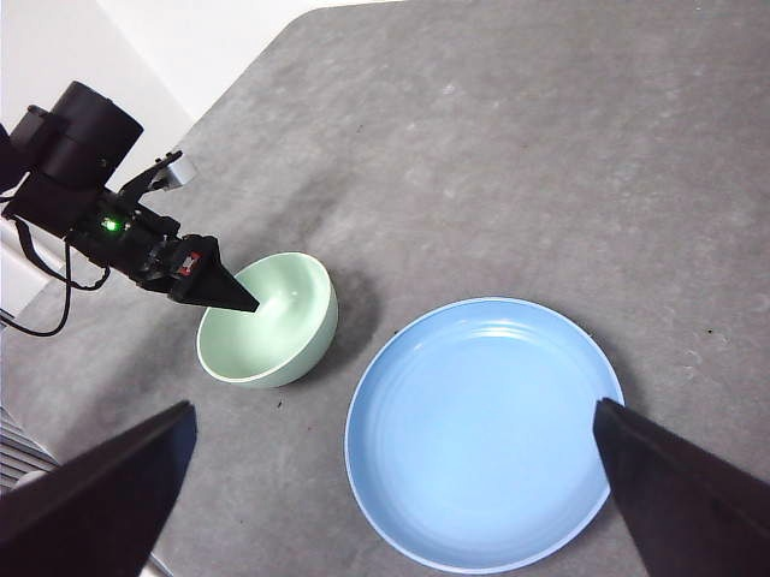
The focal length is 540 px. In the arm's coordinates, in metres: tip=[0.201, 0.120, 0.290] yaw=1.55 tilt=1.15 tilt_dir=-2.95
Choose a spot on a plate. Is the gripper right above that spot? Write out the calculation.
Plate: at (477, 474)
Going straight down, the gripper lands: below the picture
Offset right in the picture ~ -0.052 m
Offset up in the picture ~ 0.095 m
Picture right, in the arm's axes = (cos(yaw), sin(yaw)) = (cos(1.55), sin(1.55)) = (0.021, 1.000)
Picture up, in the arm's axes = (-sin(yaw), cos(yaw)) = (-1.000, 0.021)
Move = offset right * picture right + offset up * picture up = -0.052 * (0.021, 1.000) + 0.095 * (-1.000, 0.021) = (-0.096, -0.050) m
New position = tip + move = (0.201, 0.120) + (-0.096, -0.050) = (0.105, 0.070) m
Distance to move = sqrt((-0.096)**2 + (-0.050)**2) = 0.108 m
Lined up (within 0.02 m)? 0.108 >= 0.02, so no
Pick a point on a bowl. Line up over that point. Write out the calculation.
Bowl: at (262, 349)
Going straight down, the gripper lands: below the picture
Offset right in the picture ~ -0.247 m
Offset up in the picture ~ 0.244 m
Picture right, in the arm's axes = (cos(yaw), sin(yaw)) = (cos(1.55), sin(1.55)) = (0.021, 1.000)
Picture up, in the arm's axes = (-sin(yaw), cos(yaw)) = (-1.000, 0.021)
Move = offset right * picture right + offset up * picture up = -0.247 * (0.021, 1.000) + 0.244 * (-1.000, 0.021) = (-0.249, -0.242) m
New position = tip + move = (0.201, 0.120) + (-0.249, -0.242) = (-0.048, -0.122) m
Distance to move = sqrt((-0.249)**2 + (-0.242)**2) = 0.347 m
Lined up before the move (within 0.02 m)? 0.347 >= 0.02, so no
